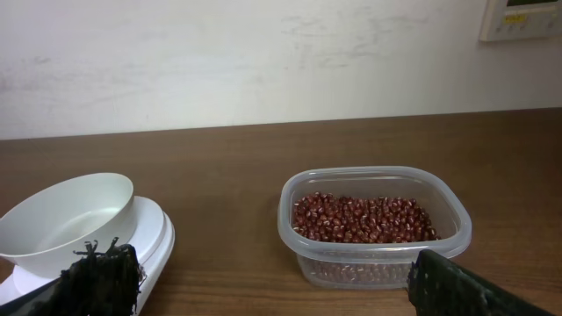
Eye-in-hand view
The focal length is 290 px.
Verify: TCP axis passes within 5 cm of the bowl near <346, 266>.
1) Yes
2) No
2) No

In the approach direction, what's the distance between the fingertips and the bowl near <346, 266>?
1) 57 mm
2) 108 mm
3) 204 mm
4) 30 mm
2) 108 mm

